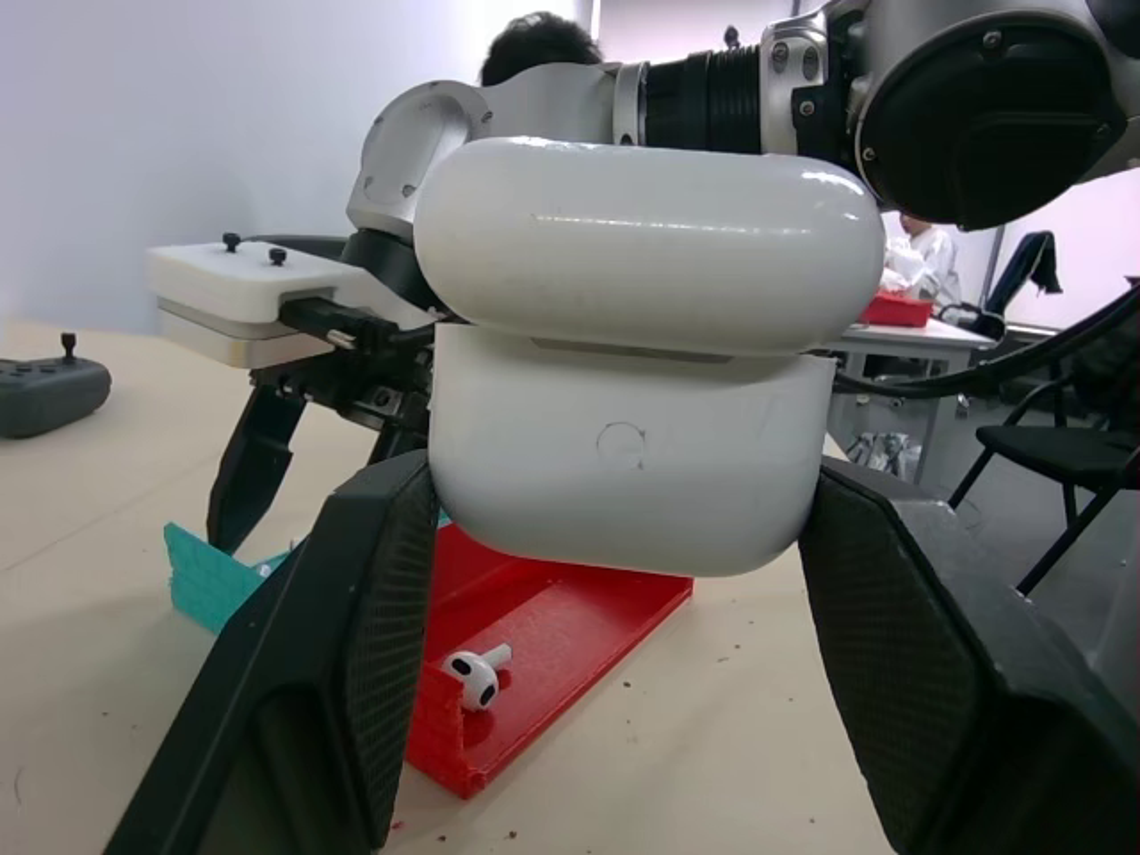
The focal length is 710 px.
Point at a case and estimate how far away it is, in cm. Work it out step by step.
Location: (631, 374)
Edges: (430, 438), (817, 472)
Size in pixels = √((817 − 430)² + (472 − 438)²) = 388 px
True size ≈ 4.9 cm
Depth = focal length × true size / size in pixels = 710 × 4.9 / 388 = 9.0 cm
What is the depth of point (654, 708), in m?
0.24
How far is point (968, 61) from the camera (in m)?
0.19
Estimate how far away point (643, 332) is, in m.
0.08
